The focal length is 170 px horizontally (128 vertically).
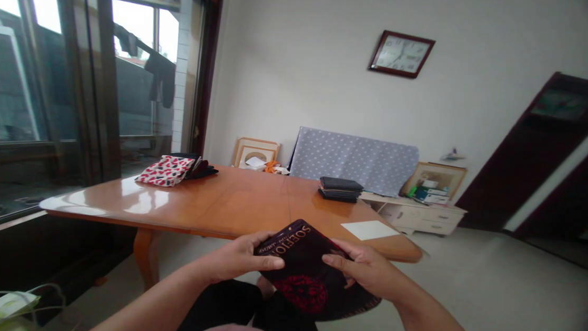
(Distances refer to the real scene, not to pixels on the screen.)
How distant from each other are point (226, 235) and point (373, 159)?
1.770 meters

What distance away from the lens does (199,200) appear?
636 mm

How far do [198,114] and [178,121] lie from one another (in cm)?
26.1

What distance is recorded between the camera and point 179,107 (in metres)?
1.496

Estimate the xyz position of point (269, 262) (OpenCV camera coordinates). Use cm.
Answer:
(-3.9, 20.0, 25.2)

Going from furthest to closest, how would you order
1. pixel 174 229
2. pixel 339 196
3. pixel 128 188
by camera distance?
pixel 128 188 > pixel 339 196 > pixel 174 229

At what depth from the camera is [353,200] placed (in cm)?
92.6

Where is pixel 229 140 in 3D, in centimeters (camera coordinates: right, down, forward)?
(-74.7, -38.1, 189.3)

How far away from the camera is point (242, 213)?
57.3 centimetres

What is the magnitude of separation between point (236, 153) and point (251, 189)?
4.043ft

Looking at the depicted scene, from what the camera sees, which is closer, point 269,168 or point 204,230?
point 204,230

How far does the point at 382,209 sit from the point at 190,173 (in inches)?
78.18

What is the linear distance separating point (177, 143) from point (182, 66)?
88.3cm

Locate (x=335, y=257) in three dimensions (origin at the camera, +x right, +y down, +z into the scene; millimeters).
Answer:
(68, 204, 281)

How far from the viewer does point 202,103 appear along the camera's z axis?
147.1 centimetres

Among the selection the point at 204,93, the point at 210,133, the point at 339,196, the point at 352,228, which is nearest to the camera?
the point at 352,228

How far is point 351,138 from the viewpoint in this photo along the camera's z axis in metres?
1.758

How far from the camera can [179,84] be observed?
1420 mm

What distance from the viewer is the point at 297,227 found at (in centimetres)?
28.2

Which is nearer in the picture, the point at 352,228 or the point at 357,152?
the point at 352,228

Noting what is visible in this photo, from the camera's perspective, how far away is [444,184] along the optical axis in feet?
7.874

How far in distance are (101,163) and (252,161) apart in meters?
1.177

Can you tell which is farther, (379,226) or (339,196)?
(339,196)
